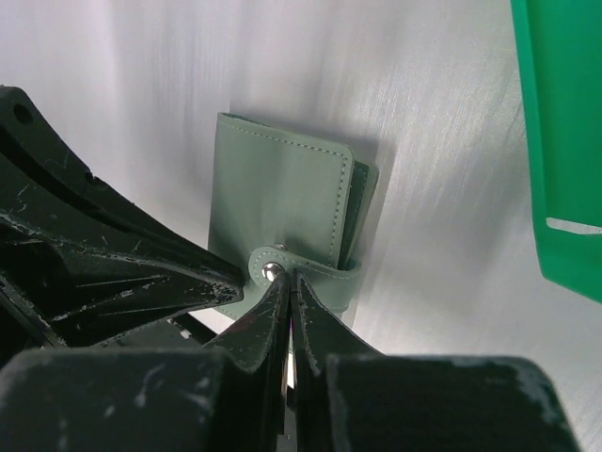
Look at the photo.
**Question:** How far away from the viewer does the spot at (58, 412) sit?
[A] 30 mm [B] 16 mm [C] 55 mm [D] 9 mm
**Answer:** A

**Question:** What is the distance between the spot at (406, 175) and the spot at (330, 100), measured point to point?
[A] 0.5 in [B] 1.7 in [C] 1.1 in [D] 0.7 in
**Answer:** B

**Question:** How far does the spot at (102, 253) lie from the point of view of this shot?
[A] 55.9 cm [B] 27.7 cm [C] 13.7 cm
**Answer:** C

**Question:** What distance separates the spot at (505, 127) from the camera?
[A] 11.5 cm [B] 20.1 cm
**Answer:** A

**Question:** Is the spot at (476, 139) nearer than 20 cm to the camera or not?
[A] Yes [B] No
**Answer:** A

